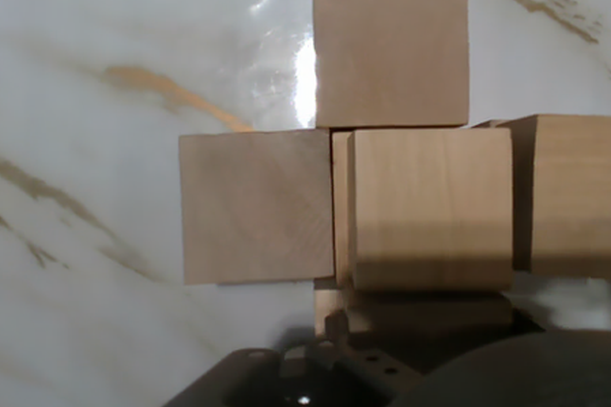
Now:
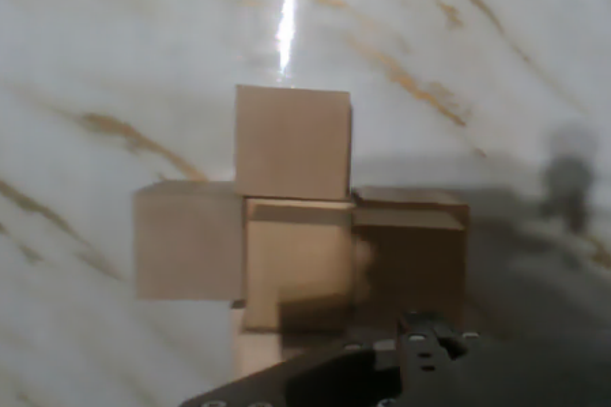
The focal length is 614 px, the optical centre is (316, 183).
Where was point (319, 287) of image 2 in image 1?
[467, 223]
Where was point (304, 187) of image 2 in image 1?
[412, 108]
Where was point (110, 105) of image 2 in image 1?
[139, 52]
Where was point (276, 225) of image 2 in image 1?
[398, 133]
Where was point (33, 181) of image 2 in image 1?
[43, 158]
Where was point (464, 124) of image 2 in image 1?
[595, 40]
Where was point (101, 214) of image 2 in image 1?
[131, 194]
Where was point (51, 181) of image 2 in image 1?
[65, 156]
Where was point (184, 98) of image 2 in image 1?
[231, 36]
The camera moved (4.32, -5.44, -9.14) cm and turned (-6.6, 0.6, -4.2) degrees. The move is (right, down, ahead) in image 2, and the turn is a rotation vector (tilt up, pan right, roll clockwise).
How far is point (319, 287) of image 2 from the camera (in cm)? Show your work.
Same point in image 1: (467, 223)
Lens distortion: small
Corrected for the turn = (467, 223) rotated by (6.6, -0.6, 4.2) degrees = (459, 163)
Shift in x = 459 - 319 = 140 px
Pixels from centre = 459 - 316 = 143 px
Depth = (focal length × move right - pixels from centre × move ahead) / shift = (614 × 4.32 - 143 × (-9.14)) / 140 = (2652.48 - (-1307.02)) / 140 = 3959.5 / 140 = 28.3 cm
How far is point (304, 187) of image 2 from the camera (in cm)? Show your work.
Same point in image 1: (412, 108)
Lens distortion: small
Corrected for the turn = (412, 108) rotated by (6.6, -0.6, 4.2) degrees = (415, 42)
Shift in y = 42 - 187 = -145 px
Pixels from centre = 42 - 183 = -141 px
Depth = (focal length × move down - pixels from centre × move ahead) / shift = (614 × (-5.44) - (-141) × (-9.14)) / (-145) = (-3340.16 - 1288.74) / (-145) = -4628.9 / (-145) = 31.9 cm
